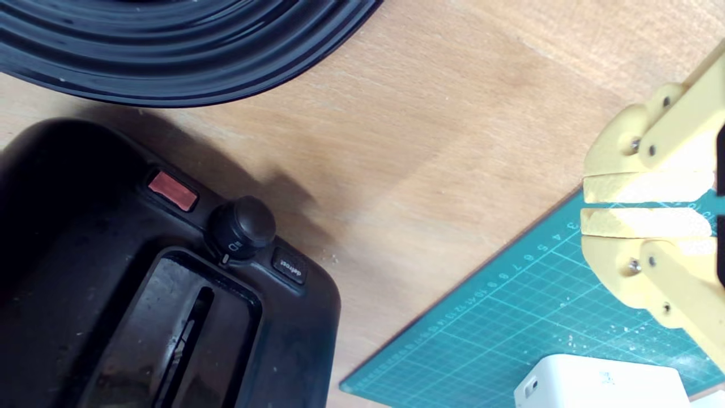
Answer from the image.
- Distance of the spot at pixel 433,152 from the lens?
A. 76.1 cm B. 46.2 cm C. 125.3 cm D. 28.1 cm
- D
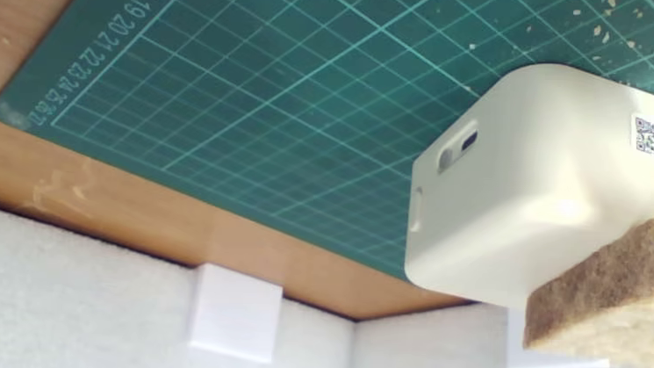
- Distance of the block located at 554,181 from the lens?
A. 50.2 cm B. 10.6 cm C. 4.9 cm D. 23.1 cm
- D
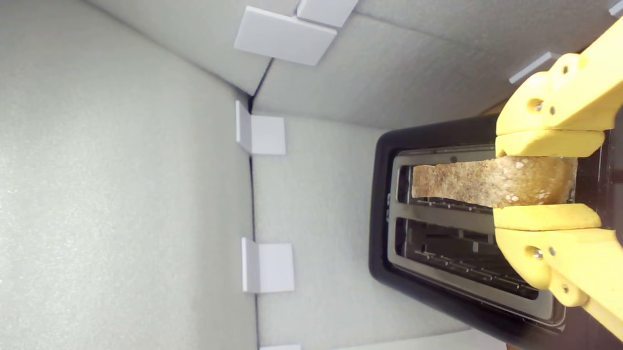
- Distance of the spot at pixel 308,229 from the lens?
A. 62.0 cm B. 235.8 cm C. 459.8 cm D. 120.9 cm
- A
